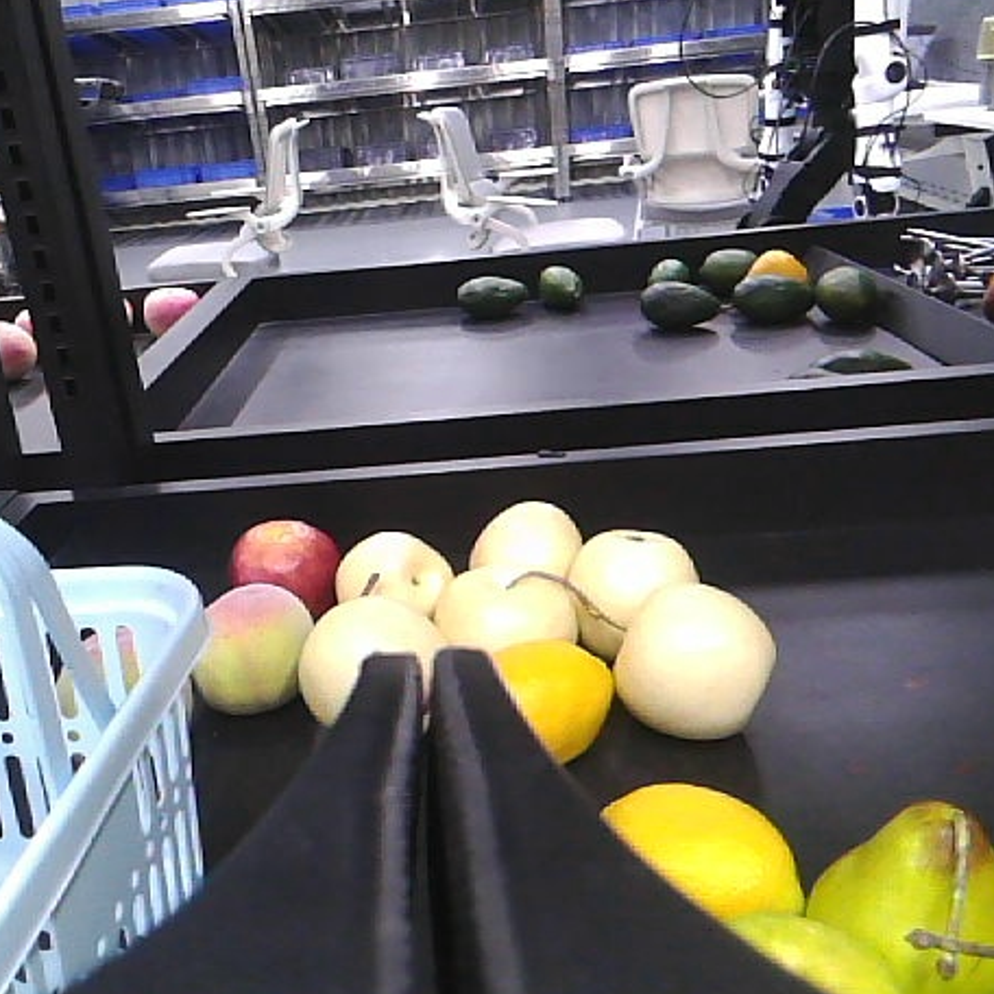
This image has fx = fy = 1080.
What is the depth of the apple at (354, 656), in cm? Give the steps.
Physical size ≈ 8.0 cm
Edges: (300, 674), (439, 630)
Size in pixels = √((439 − 300)² + (674 − 630)²) = 146 px
Depth = focal length × physical size ÷ size in pixels = 1080 × 8.0 ÷ 146 = 59.2 cm
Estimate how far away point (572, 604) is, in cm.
63.1
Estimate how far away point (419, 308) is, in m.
1.586
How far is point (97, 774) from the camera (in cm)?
35.0
